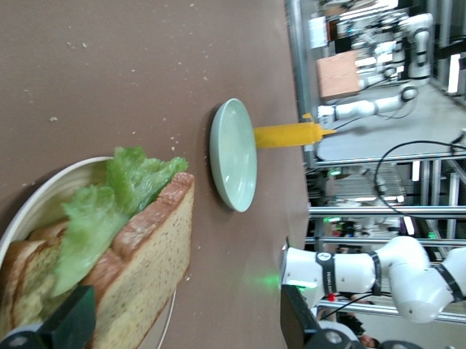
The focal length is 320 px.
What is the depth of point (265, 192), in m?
0.823
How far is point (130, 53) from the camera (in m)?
0.336
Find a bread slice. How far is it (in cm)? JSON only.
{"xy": [135, 278], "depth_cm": 20.8}
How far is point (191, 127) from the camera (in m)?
0.455
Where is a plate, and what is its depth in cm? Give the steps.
Position in the image: (232, 138)
Opposite edges: (230, 100), (236, 210)
Size in the image = sqrt((236 - 230)^2 + (210 - 100)^2) = 110 px
Real size: about 19.1 cm
Distance from the camera = focal length * real size / size in the image = 320 * 19.1 / 110 = 55.6 cm
